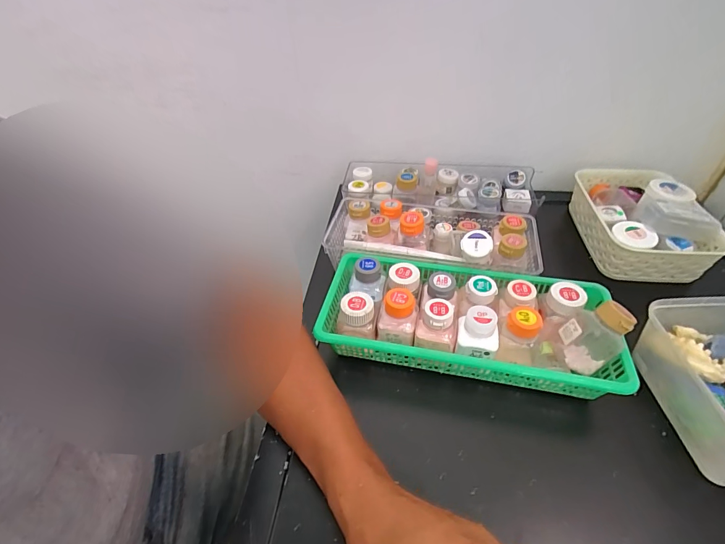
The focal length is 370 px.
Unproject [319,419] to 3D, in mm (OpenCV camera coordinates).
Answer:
(-36, 123, 305)

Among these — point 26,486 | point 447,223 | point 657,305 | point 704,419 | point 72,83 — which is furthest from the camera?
point 72,83

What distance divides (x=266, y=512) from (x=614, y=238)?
0.498 meters

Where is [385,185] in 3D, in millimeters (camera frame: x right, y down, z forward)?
(38, -145, 614)

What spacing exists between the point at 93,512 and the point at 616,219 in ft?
2.111

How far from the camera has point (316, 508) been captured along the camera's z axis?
0.312 meters

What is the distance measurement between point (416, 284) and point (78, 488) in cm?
34.3

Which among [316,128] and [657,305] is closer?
[657,305]

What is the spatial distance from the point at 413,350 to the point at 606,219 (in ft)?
1.172

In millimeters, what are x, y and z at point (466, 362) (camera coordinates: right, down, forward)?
(98, 85, 345)

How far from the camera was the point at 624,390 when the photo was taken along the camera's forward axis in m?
0.320

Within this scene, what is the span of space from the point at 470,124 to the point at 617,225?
25.5 centimetres

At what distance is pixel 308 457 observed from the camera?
29.9cm

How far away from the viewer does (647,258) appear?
45.2cm

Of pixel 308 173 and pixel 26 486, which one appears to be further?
pixel 308 173

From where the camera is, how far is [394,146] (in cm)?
62.7

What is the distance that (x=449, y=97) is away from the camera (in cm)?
49.6

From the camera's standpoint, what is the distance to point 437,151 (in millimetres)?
651

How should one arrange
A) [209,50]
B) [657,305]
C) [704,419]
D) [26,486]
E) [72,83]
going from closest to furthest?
[26,486], [704,419], [657,305], [209,50], [72,83]

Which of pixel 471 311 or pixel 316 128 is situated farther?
pixel 316 128

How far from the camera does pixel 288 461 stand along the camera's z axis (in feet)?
1.099

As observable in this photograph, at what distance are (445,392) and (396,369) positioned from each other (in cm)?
5.8

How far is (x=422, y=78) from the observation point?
43.0cm
